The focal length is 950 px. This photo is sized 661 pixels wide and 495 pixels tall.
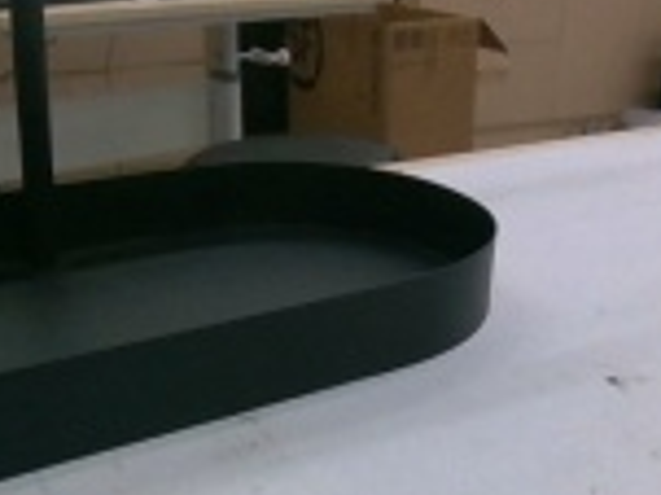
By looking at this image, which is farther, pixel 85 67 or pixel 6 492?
pixel 85 67

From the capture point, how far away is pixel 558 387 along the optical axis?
0.290 meters

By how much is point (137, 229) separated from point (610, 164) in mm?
294

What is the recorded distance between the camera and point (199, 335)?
0.255m

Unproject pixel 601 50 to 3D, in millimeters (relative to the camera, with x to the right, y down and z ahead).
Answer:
(927, -667, 3306)

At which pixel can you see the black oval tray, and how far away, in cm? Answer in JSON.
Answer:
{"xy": [54, 330], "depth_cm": 32.5}

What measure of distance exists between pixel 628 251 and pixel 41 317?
245 millimetres

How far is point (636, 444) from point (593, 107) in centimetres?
326.3

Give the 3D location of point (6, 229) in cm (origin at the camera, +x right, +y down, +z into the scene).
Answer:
(-12.7, -0.6, 37.2)

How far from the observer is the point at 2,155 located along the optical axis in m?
1.872

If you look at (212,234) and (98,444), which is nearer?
(98,444)

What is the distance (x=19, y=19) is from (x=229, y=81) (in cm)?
176.7

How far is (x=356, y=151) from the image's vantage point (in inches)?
54.51

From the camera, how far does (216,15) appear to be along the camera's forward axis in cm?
154.0

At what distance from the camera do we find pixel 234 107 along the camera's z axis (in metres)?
2.105

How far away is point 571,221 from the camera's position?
0.454 metres

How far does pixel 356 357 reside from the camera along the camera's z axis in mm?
289

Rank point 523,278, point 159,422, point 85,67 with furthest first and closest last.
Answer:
point 85,67
point 523,278
point 159,422
